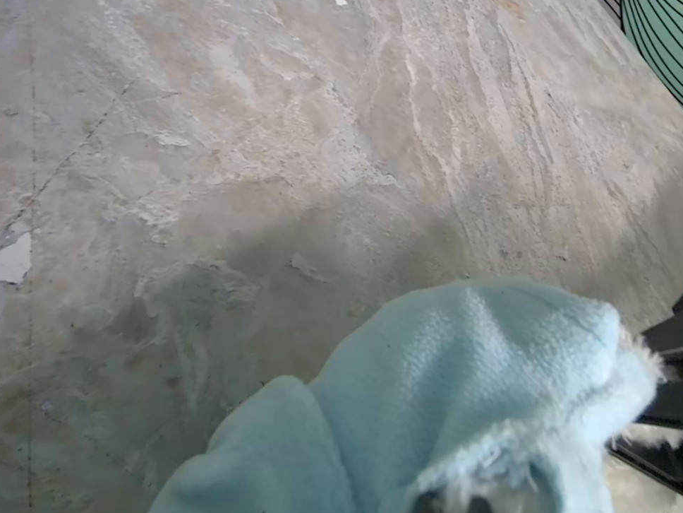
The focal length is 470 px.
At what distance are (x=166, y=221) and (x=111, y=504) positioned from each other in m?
0.116

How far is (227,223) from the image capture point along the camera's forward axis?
10.42 inches

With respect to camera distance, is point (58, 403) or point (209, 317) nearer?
point (58, 403)

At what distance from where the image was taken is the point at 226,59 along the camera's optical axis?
0.300m

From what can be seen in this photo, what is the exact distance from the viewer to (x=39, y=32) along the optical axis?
0.892 ft

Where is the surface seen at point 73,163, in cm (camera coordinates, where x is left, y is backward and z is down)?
(12.1, -25.4, -4.1)

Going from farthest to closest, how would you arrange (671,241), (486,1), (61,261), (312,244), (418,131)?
(486,1) > (671,241) > (418,131) > (312,244) > (61,261)

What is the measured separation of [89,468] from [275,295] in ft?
0.319

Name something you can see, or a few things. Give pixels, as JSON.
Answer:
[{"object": "blue jacket", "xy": [363, 432]}]

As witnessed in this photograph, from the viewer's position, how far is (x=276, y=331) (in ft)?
0.826

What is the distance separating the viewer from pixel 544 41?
16.39 inches

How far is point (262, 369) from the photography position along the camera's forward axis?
24.4cm

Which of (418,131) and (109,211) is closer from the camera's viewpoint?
(109,211)

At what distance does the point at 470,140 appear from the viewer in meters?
0.341

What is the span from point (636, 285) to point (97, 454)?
357 mm

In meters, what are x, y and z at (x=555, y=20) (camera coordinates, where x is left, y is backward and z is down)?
(-0.212, -0.435, -0.219)

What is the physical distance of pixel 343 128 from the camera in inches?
12.13

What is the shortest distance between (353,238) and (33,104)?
16.1 cm
